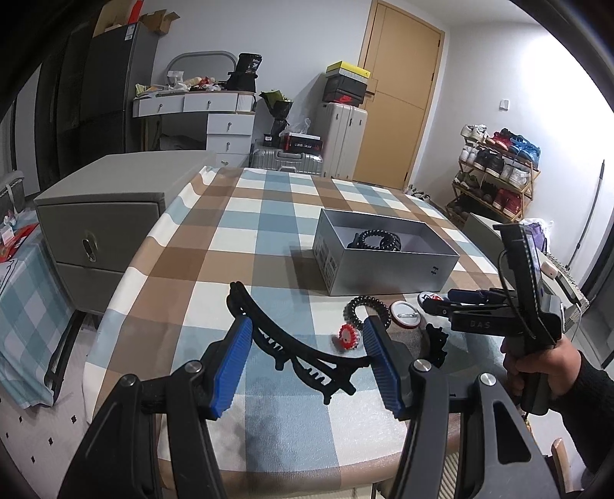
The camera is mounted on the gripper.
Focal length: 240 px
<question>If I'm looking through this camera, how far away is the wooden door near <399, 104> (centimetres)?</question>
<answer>188.6 cm</answer>
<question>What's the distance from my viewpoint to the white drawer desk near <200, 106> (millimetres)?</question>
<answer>1243 mm</answer>
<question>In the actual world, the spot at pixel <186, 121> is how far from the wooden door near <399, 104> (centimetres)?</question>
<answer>205.3 cm</answer>
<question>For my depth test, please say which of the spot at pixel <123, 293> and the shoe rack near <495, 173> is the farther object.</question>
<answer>The shoe rack near <495, 173></answer>
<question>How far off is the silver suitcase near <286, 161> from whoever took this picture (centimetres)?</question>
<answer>143.5 cm</answer>
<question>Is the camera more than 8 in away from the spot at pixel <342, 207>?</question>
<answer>Yes</answer>
